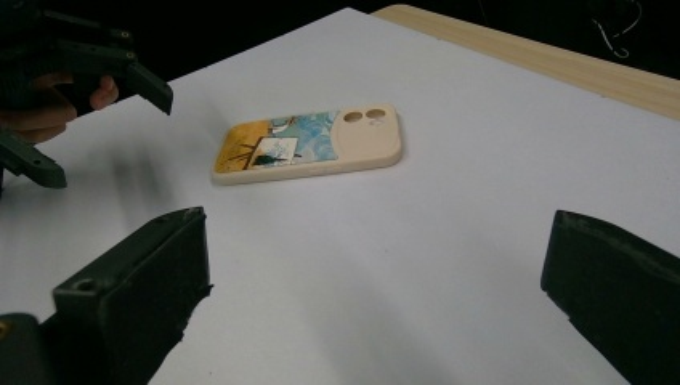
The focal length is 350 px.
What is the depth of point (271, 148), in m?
0.313
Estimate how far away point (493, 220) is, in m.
0.231
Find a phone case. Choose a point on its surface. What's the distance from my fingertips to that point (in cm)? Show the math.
Where the fingertips would meet: at (366, 219), depth ≈ 11.2 cm
Phone case: at (339, 140), depth ≈ 30.8 cm
Forward = object depth - fingertip depth = 30.8 - 11.2 = 19.6 cm
Right of the fingertips ≈ -0.8 cm
Down from the fingertips ≈ -5.5 cm
Straight-line distance = √(forward² + right² + down²) = √(19.6² + (-0.8)² + (-5.5)²) = 20.4 cm
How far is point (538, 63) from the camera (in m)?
0.354
